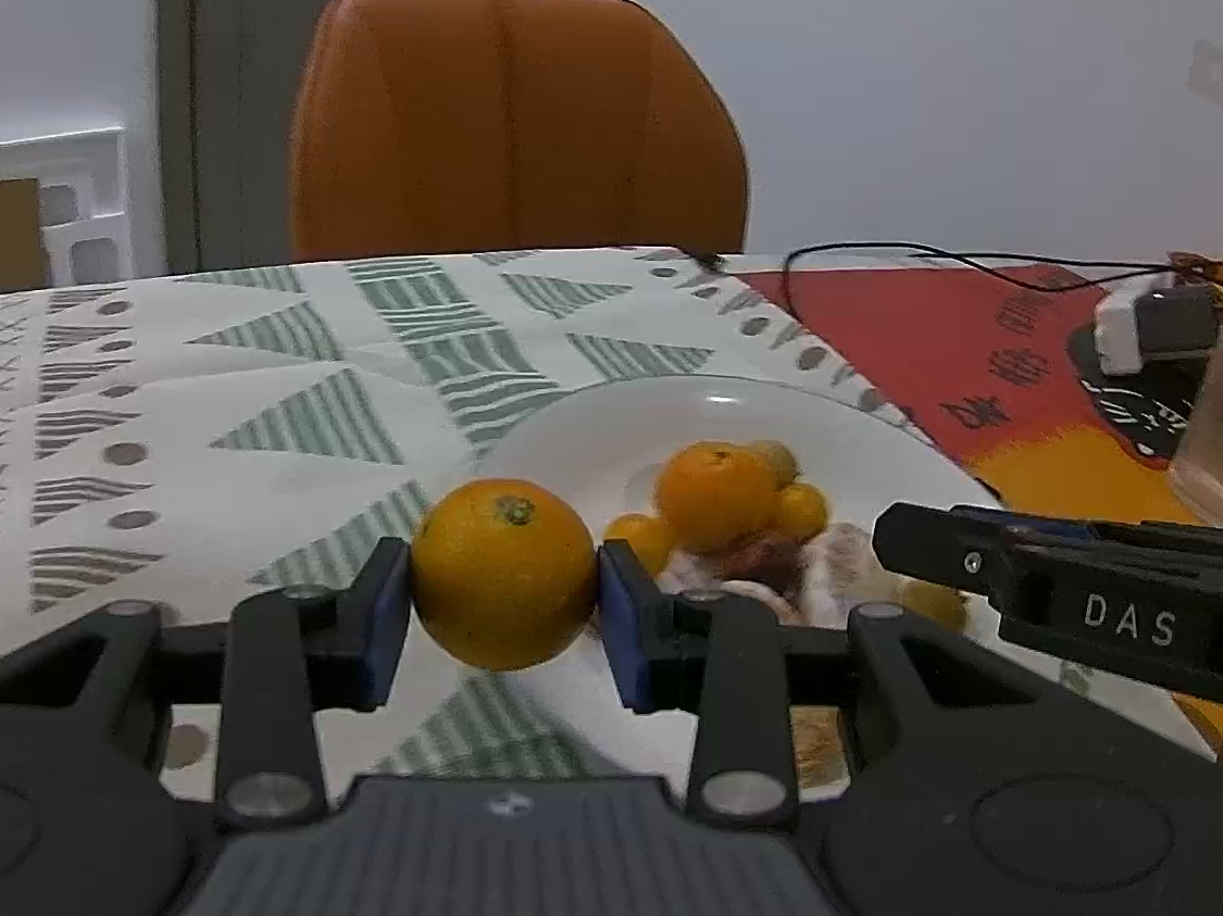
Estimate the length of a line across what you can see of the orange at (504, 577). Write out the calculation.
Real span: about 3.5 cm
Endpoints: (504, 479), (504, 669)
Span in the image = 669 - 479 = 190 px
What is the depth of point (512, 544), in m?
0.137
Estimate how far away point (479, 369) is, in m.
0.382
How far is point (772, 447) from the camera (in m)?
0.302
